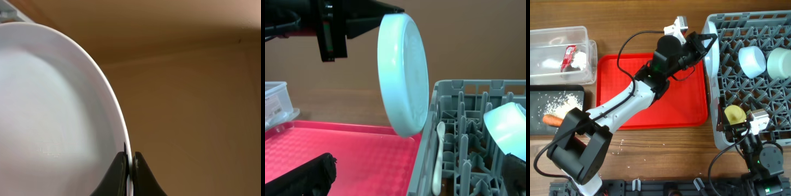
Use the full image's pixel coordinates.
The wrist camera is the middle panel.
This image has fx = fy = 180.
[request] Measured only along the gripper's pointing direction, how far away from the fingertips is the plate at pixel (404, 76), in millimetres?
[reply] about 113 mm
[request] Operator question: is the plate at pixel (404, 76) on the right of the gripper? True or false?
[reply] false
